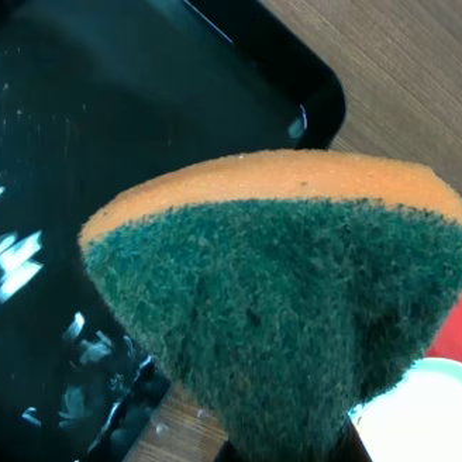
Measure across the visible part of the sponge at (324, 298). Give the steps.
Physical span: about 4.4 cm
Opposite edges: (203, 164), (398, 379)
Span in the image = sqrt((398 - 203)^2 + (379 - 164)^2) = 290 px
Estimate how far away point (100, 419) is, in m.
0.24
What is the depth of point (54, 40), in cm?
24.1
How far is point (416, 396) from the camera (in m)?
0.32
